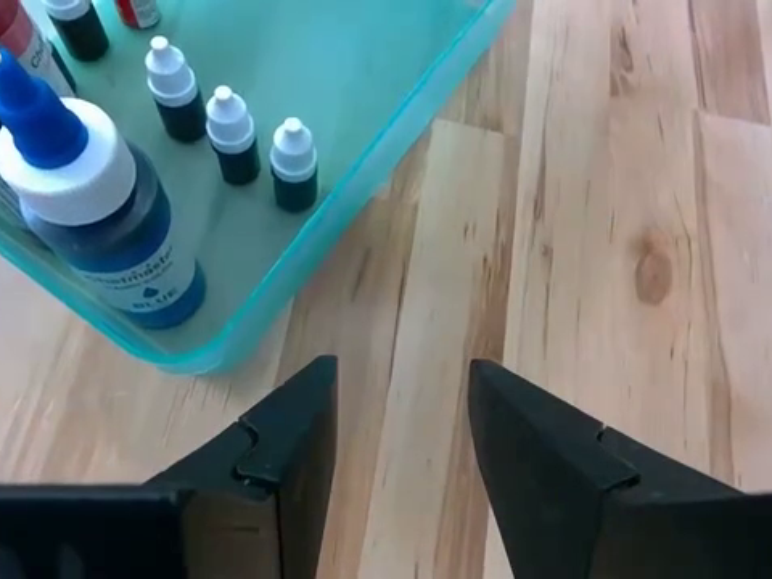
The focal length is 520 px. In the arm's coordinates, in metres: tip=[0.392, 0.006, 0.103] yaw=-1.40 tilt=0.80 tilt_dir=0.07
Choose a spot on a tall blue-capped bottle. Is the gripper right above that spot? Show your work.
Tall blue-capped bottle: at (90, 200)
Where the gripper would land: (368, 455)
Offset right in the image ~ -0.077 m
Offset up in the image ~ 0.046 m
Image right, in the arm's axes = (cos(yaw), sin(yaw)) = (cos(-1.40), sin(-1.40)) = (0.170, -0.985)
Image up, in the arm's axes = (-sin(yaw), cos(yaw)) = (0.985, 0.170)
Move = offset right * image right + offset up * image up = -0.077 * (0.170, -0.985) + 0.046 * (0.985, 0.170) = (0.032, 0.084) m
Target = tip + move = (0.392, 0.006) + (0.032, 0.084) = (0.424, 0.090) m
Length of the move = sqrt(0.032**2 + 0.084**2) = 0.090 m
Lined up (within 0.02 m)? 0.090 >= 0.02, so no
